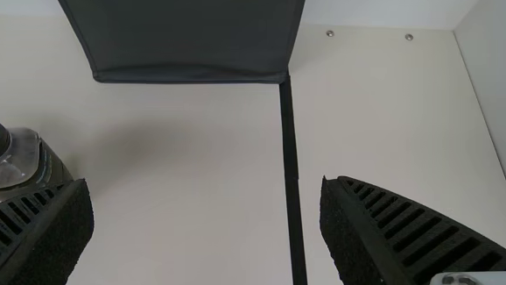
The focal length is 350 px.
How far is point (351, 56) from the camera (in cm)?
57.1
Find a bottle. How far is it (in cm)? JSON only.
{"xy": [13, 163], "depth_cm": 32.4}
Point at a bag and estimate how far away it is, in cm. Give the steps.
Location: (155, 18)
Endpoints: (68, 18), (299, 18)
Apparent span = 299 - 68 = 231 px
True span ≈ 28.9 cm
Distance from the camera = focal length · true span / apparent span = 350 · 28.9 / 231 = 43.8 cm
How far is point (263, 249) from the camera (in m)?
0.431
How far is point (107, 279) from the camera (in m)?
0.407
